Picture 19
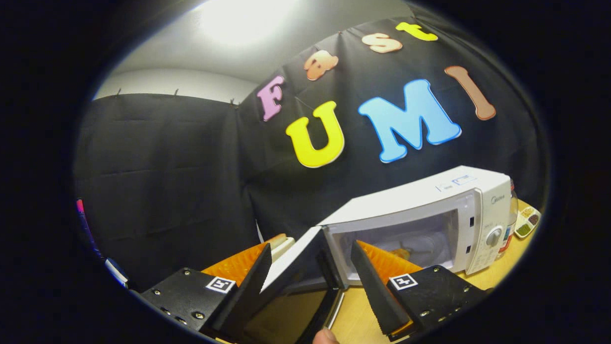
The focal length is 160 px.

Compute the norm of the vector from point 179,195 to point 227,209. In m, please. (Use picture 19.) roughly 0.300 m
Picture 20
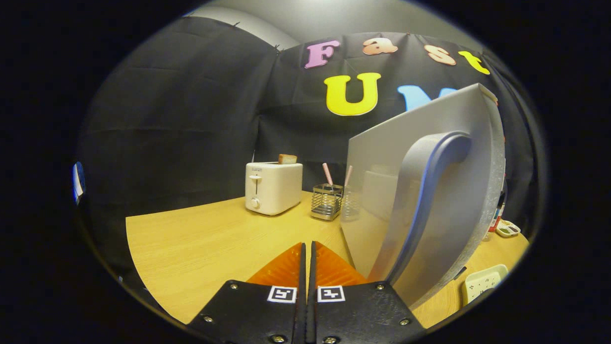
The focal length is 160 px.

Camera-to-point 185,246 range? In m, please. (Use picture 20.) roughly 0.239 m
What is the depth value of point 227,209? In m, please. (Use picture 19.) roughly 0.838 m
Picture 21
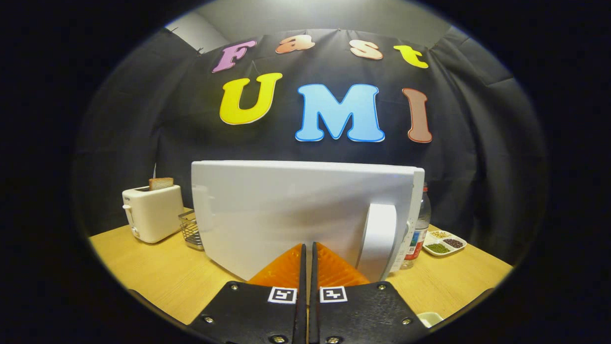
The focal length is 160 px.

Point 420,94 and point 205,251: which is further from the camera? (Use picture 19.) point 205,251
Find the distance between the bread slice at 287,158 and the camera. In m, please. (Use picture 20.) roughly 0.534 m
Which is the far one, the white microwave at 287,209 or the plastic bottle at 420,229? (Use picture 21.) the plastic bottle
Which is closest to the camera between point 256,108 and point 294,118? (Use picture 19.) point 294,118
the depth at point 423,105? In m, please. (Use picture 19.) roughly 0.422 m
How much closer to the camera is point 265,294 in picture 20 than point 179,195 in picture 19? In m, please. 0.607 m
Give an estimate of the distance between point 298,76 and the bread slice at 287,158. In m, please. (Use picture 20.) roughly 0.730 m
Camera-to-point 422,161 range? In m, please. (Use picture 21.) roughly 0.552 m
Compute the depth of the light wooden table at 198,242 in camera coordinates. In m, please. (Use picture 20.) roughly 0.267 m
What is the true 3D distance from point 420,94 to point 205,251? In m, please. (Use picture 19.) roughly 1.274 m
